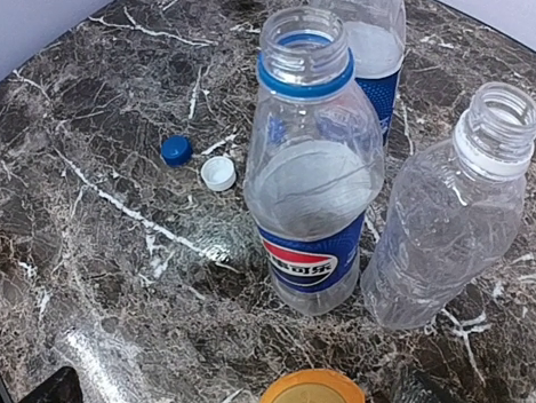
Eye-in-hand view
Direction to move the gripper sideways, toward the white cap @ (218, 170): left.
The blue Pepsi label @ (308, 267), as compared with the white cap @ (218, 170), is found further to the right in the image.
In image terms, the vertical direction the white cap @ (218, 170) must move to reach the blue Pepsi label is down.
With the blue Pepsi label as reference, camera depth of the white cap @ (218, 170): farther.
